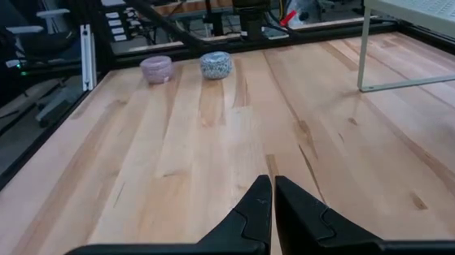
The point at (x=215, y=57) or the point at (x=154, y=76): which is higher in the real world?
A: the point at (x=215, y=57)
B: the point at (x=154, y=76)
A

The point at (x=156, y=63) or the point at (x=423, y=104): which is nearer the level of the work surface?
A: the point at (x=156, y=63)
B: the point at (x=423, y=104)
B

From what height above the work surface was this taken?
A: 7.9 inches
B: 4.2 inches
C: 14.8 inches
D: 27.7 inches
A

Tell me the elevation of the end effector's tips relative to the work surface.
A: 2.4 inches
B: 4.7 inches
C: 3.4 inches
B

